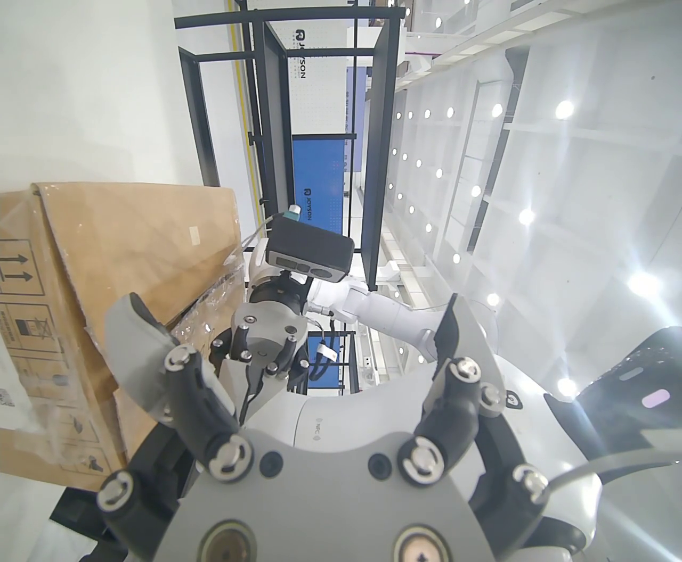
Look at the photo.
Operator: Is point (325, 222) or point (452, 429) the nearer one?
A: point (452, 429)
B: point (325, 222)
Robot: A
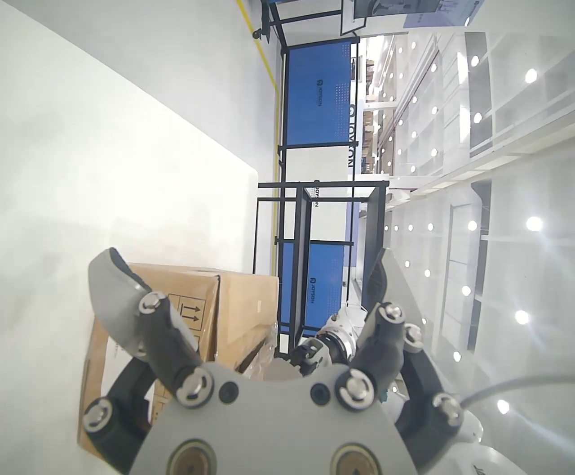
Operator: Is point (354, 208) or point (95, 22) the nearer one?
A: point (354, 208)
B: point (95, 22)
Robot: B
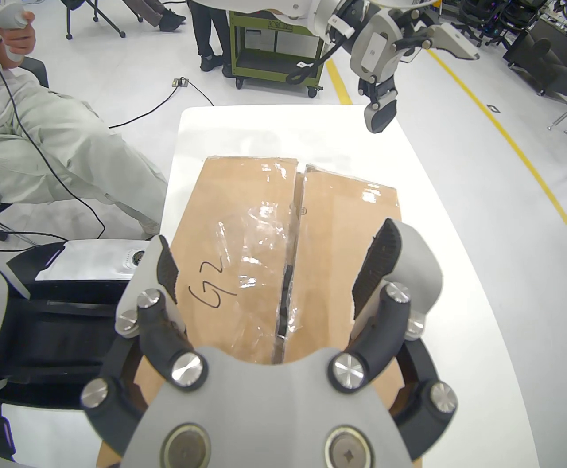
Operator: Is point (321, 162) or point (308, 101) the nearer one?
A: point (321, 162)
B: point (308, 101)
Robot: A
